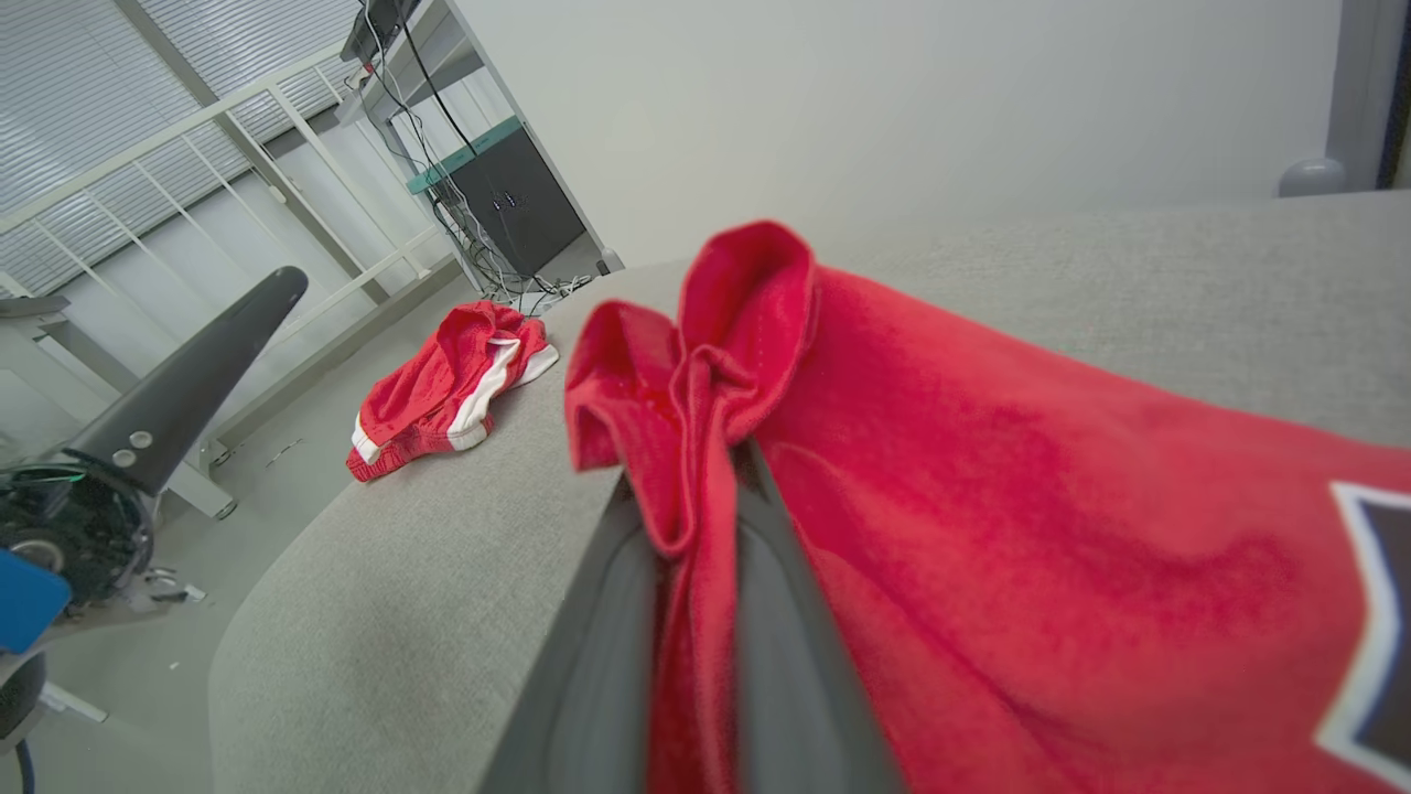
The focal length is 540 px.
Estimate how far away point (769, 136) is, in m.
0.674
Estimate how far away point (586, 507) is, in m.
0.256
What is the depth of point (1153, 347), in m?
0.181
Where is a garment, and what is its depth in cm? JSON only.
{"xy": [487, 351], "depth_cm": 42.2}
